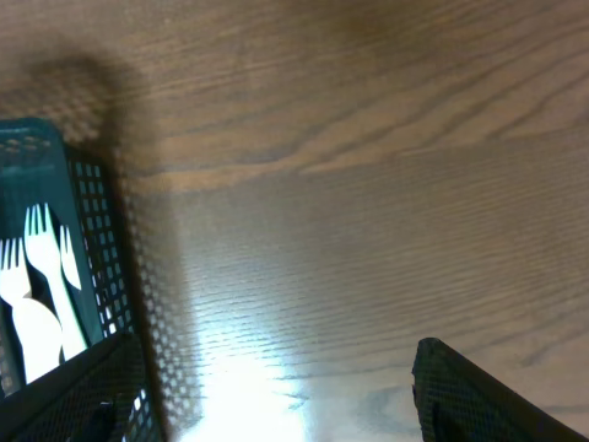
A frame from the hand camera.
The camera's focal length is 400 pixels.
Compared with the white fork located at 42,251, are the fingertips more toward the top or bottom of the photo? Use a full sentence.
The fingertips are closer to the bottom edge than the white fork located at 42,251.
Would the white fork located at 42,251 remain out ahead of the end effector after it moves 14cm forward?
Yes
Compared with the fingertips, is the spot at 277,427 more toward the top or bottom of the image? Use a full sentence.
The spot at 277,427 is closer to the bottom edge than the fingertips.
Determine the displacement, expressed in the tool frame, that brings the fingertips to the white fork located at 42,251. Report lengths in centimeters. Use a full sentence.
The fingertips will meet the white fork located at 42,251 after a gripper-frame move of 18cm left, 8cm down and 20cm forward.
